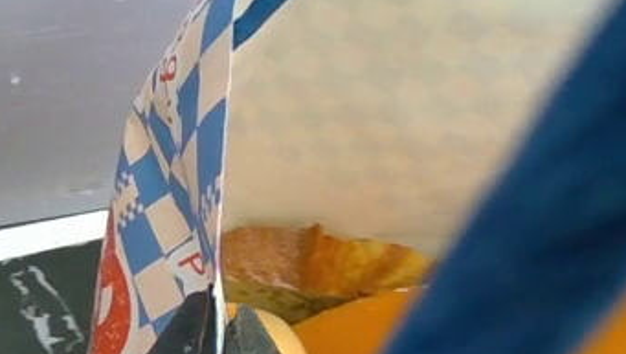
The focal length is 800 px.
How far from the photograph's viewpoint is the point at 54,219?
374mm

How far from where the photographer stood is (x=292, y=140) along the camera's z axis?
293 millimetres

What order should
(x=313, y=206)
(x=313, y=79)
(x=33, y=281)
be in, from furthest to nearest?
(x=33, y=281) → (x=313, y=206) → (x=313, y=79)

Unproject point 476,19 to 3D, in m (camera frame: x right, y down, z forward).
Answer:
(0.047, -0.046, 0.240)

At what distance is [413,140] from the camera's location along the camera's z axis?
284mm

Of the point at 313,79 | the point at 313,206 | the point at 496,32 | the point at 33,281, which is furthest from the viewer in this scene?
the point at 33,281

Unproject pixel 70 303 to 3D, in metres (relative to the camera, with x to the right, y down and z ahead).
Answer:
(-0.112, 0.059, 0.356)

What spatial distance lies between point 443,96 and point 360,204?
67 millimetres

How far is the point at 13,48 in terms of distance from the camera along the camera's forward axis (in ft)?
0.947

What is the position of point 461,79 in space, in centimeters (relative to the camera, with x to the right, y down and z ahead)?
(4.6, -3.0, 25.9)

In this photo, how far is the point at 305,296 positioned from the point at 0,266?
14.3 centimetres

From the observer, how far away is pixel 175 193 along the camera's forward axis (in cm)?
16.5

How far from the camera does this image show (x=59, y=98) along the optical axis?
0.322 meters

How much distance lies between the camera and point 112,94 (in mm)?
336

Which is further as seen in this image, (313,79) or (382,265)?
(382,265)

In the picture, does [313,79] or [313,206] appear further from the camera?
[313,206]

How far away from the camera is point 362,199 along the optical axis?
1.027 ft

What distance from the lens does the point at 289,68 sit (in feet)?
0.875

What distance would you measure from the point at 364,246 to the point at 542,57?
4.64 inches

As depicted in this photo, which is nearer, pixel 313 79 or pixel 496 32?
pixel 496 32

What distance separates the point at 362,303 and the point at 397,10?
130mm

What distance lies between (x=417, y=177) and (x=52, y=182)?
17.6 cm

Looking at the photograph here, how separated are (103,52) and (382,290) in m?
0.149
